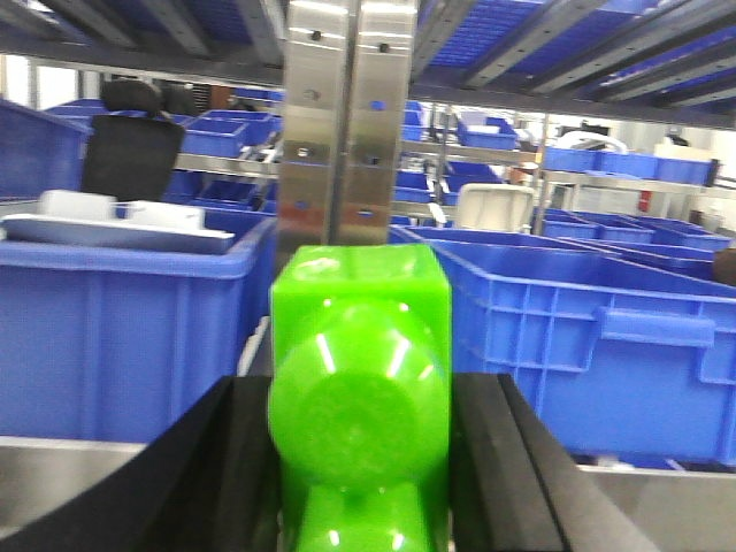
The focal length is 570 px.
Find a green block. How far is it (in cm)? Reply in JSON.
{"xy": [359, 346], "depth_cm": 8.7}
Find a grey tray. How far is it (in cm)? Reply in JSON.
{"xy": [128, 234], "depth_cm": 46.3}
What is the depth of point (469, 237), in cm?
110.0
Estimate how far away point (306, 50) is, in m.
0.494
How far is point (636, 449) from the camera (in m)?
0.531
